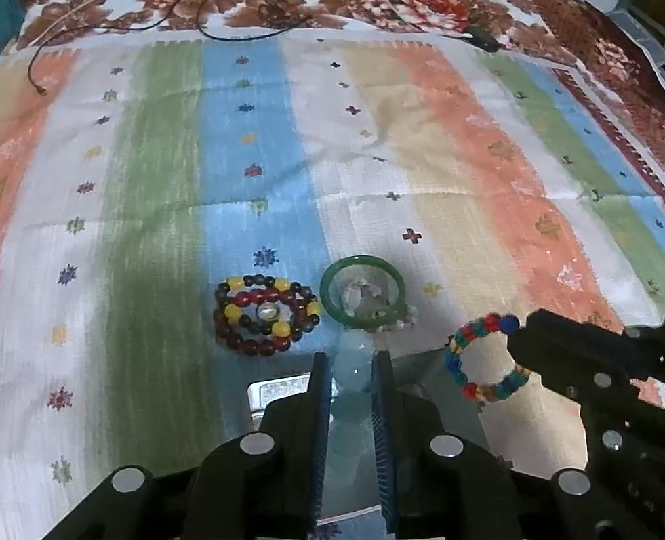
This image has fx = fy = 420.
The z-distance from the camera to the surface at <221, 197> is 410 millimeters.
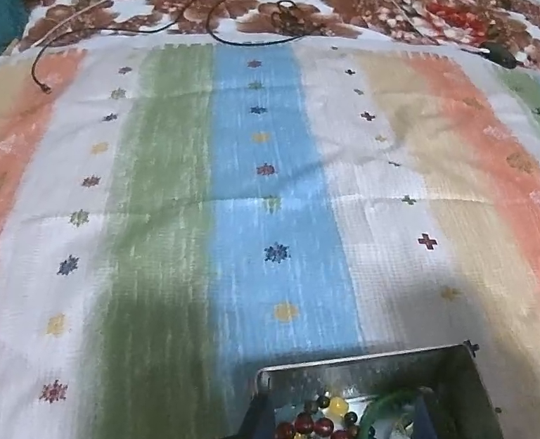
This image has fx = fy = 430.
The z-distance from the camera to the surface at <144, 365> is 296 millimeters.
